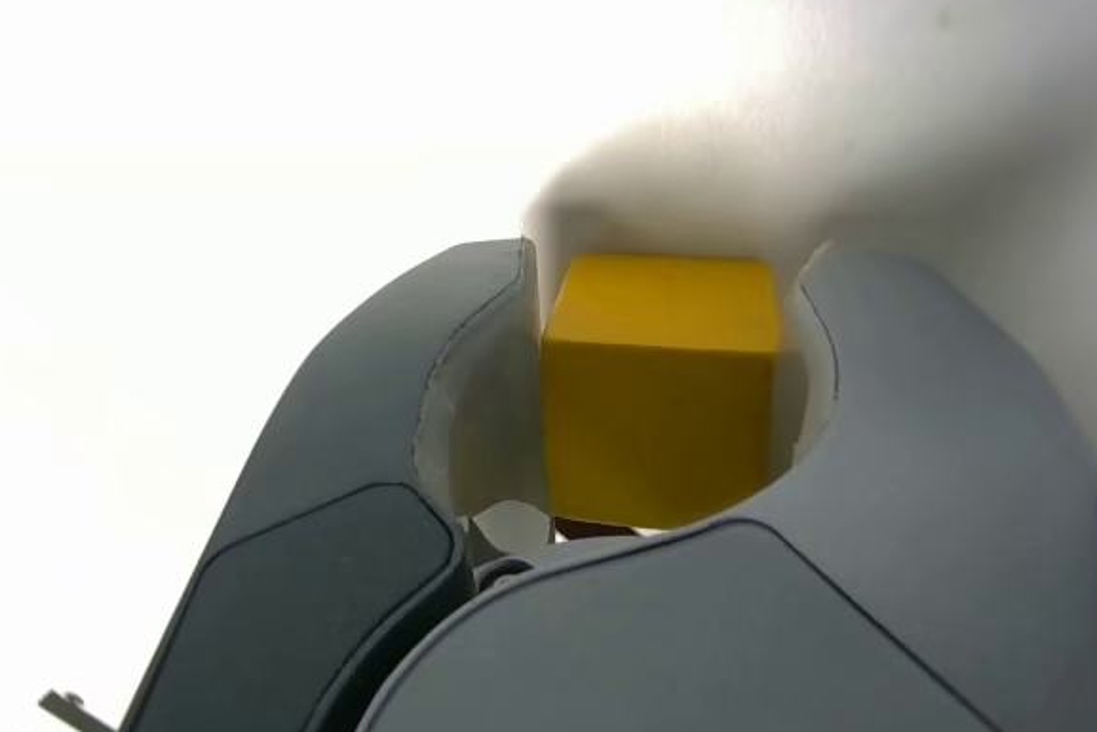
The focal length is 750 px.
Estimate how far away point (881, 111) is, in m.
0.134
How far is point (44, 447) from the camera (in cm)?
23.5
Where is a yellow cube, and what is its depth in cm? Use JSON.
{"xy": [658, 392], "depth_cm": 12.3}
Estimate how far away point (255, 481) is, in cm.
8.1
